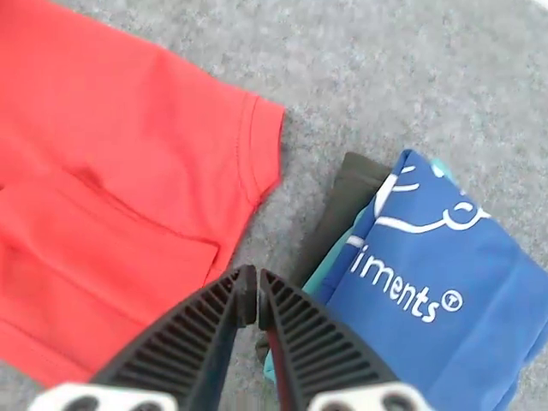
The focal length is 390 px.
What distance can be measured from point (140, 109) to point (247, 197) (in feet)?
0.252

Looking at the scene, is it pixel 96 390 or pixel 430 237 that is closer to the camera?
pixel 96 390

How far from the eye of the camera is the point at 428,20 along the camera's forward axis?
0.332 meters

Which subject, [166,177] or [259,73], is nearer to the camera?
[166,177]

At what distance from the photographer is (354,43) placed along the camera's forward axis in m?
0.303

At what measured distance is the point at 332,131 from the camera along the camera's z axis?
11.30 inches

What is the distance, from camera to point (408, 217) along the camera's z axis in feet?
0.745

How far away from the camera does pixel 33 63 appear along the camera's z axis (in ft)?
0.691

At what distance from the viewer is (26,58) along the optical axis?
0.210 meters

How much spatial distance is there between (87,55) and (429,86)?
0.839ft

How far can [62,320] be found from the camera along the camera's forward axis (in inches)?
8.37

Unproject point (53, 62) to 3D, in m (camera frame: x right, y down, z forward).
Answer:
(-0.126, -0.079, 0.213)

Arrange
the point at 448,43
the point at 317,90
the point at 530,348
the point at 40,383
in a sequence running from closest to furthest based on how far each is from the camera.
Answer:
the point at 40,383, the point at 530,348, the point at 317,90, the point at 448,43

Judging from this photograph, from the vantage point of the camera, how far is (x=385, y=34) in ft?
1.032

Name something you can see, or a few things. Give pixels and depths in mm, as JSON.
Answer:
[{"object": "dark shirt", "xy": [347, 193], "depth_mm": 266}, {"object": "teal shirt", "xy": [321, 277], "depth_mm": 236}]

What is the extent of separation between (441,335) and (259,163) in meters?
0.145

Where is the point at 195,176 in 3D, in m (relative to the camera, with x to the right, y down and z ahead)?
(-0.049, -0.017, 0.220)

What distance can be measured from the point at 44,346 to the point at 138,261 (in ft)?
0.215
